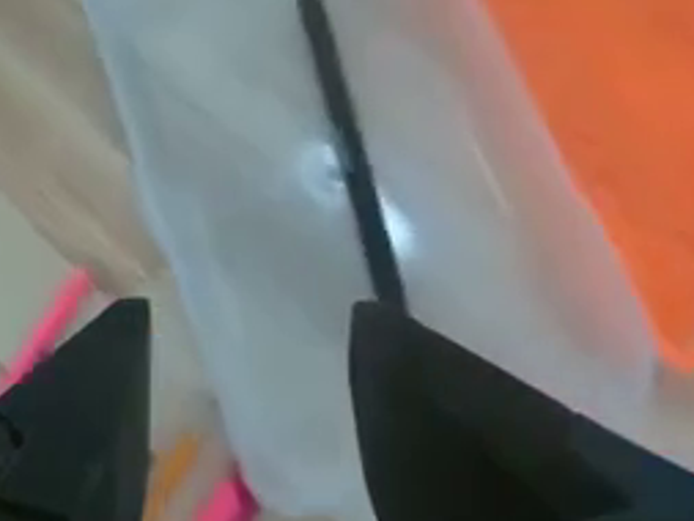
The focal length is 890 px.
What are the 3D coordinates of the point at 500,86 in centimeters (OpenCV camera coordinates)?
(5.2, -6.1, 32.5)

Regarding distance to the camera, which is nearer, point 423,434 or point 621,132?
point 423,434

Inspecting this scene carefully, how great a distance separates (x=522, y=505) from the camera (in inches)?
2.79

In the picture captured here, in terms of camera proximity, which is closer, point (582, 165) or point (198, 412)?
point (198, 412)

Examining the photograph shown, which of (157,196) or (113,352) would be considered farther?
(157,196)

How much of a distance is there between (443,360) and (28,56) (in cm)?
29.9

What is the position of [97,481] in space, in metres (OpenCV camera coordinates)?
(-0.019, 0.017, 0.067)

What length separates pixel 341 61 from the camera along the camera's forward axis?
1.140ft

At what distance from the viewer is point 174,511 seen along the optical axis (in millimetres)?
304

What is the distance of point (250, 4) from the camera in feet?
1.15

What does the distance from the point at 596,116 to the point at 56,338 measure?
216mm

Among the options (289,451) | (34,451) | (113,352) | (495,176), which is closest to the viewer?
(34,451)

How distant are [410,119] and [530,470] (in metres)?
0.28

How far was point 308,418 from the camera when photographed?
31.4cm

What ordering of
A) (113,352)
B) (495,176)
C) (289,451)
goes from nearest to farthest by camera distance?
(113,352) → (289,451) → (495,176)

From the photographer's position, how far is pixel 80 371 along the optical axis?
0.08 meters

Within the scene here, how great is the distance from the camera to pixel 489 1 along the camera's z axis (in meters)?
0.36

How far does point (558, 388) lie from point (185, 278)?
0.436 ft

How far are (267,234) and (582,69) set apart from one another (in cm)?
13.7

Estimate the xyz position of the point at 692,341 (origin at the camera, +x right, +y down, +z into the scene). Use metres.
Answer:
(0.114, 0.026, 0.335)

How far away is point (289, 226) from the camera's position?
1.081 ft

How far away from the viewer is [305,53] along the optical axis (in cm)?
34.8

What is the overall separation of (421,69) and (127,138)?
0.12 meters
